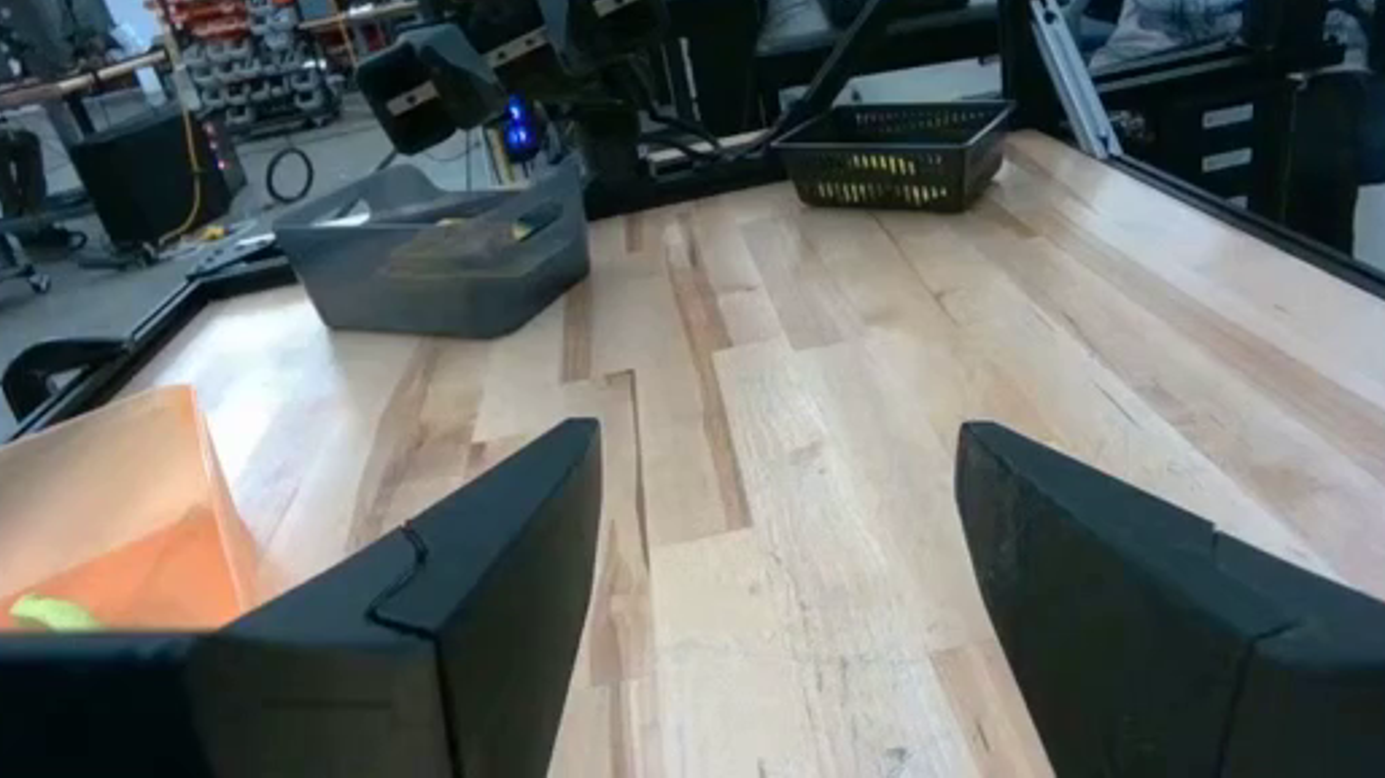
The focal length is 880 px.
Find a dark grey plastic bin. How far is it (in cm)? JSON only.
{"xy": [456, 262], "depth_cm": 58.0}
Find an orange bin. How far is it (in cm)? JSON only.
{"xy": [84, 518], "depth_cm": 40.2}
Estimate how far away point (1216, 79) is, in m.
0.797
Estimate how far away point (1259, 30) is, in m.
0.799
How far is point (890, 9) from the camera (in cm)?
77.4
